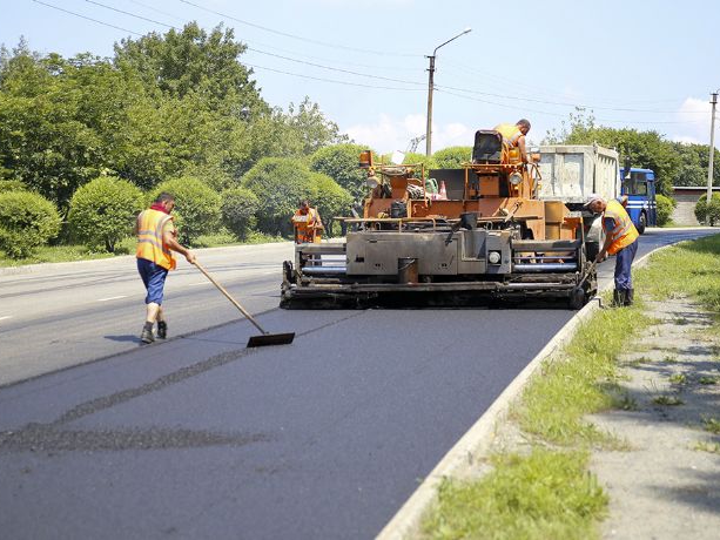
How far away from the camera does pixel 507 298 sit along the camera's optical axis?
43.4ft

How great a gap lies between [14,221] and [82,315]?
40.8 feet

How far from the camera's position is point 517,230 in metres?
13.8

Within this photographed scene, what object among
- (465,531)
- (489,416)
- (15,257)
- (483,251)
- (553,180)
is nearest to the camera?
(465,531)

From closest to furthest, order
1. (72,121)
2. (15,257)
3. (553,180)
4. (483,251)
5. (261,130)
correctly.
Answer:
1. (483,251)
2. (553,180)
3. (15,257)
4. (72,121)
5. (261,130)

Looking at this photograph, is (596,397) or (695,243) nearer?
(596,397)

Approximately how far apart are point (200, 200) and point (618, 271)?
73.1 feet

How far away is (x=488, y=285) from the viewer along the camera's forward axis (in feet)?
42.4

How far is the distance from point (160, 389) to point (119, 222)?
20.8 metres

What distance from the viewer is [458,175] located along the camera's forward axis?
14.5m

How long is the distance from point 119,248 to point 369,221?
18139 mm

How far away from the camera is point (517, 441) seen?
5.78 metres

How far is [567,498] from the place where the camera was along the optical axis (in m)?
4.58

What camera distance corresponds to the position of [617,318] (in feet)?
37.2

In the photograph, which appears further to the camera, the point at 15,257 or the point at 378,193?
the point at 15,257

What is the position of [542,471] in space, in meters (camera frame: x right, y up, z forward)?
(0.89, -0.99, 4.97)

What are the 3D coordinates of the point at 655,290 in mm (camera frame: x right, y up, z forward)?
(4439, -308, 15149)

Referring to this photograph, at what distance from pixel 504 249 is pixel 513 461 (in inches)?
308

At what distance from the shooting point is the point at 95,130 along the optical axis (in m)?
33.2

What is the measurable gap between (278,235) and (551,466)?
36091mm

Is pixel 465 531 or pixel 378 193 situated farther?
pixel 378 193

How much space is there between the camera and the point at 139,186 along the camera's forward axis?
3698 centimetres

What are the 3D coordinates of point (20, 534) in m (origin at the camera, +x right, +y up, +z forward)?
(-1.54, -1.20, 4.60)
